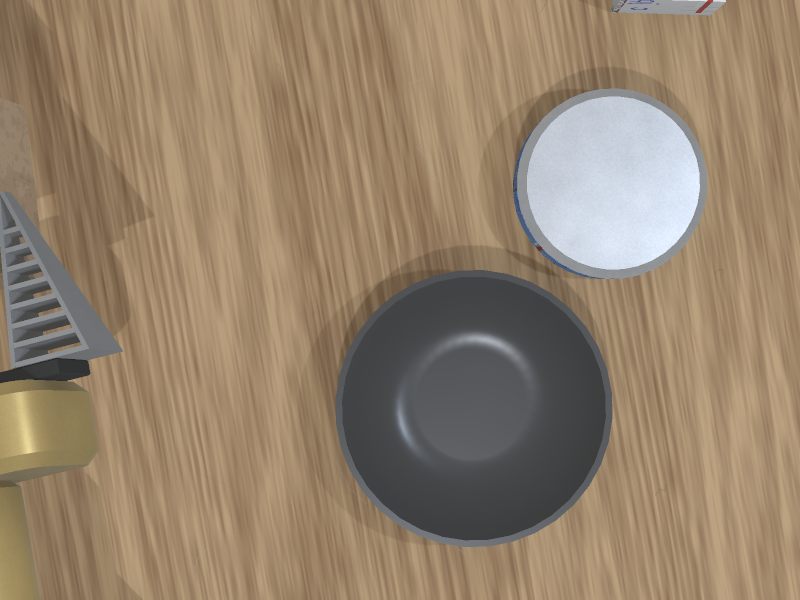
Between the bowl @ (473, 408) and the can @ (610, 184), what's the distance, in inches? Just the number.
4.8
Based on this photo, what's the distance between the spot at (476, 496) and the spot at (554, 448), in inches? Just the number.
1.7
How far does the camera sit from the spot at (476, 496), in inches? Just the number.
29.9
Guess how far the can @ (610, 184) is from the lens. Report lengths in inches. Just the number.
28.9
